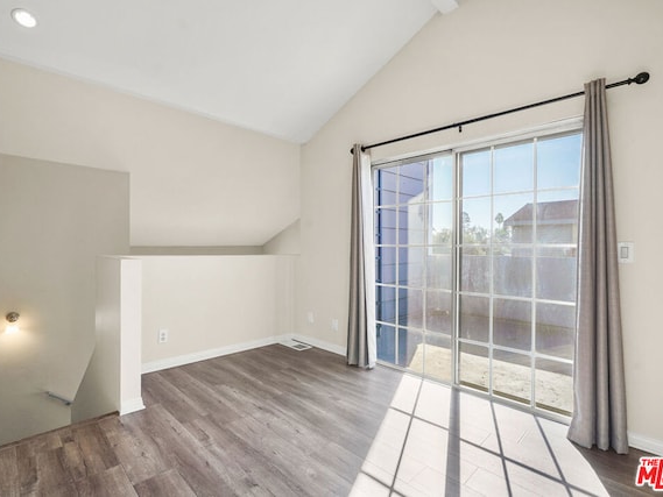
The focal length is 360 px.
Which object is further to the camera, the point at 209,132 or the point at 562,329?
the point at 209,132

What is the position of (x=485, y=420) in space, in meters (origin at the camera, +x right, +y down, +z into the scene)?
(1.05, 1.18, 2.51)

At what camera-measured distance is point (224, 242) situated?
459 cm

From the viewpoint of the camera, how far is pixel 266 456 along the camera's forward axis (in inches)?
81.6

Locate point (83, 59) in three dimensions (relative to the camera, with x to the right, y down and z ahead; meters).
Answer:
(-1.72, -1.31, 2.44)

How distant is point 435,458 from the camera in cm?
207

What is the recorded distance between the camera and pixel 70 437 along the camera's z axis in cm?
221

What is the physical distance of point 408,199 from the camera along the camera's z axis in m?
3.44

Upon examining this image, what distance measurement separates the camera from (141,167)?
3146 millimetres

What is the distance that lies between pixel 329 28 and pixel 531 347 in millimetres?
2860

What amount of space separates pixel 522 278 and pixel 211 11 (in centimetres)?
290

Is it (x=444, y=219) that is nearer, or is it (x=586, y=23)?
(x=586, y=23)

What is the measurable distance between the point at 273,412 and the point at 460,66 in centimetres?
304

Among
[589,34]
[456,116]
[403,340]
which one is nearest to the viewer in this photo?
[589,34]

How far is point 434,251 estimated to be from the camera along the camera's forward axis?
3.23m

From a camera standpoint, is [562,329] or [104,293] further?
[104,293]

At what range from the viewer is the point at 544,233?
2.62m

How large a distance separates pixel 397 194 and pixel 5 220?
3.52 meters

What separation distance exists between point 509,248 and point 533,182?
0.51m

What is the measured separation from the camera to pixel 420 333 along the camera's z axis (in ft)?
11.0

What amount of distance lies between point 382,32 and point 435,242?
6.05ft

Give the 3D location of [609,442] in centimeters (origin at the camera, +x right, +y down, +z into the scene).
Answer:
(165, 115, 219)

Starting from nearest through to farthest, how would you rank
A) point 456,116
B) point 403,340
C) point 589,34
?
1. point 589,34
2. point 456,116
3. point 403,340
